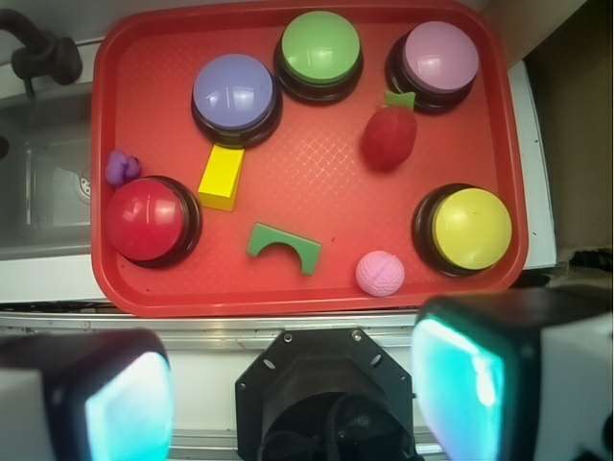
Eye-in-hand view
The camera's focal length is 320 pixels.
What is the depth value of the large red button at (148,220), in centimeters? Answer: 27 centimeters
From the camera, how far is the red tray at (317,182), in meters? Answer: 0.31 meters
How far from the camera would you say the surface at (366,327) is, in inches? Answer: 11 inches
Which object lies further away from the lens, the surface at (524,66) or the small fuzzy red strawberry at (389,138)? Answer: The surface at (524,66)
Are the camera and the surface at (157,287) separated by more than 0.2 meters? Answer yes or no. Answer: Yes
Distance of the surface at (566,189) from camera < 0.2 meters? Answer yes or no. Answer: No
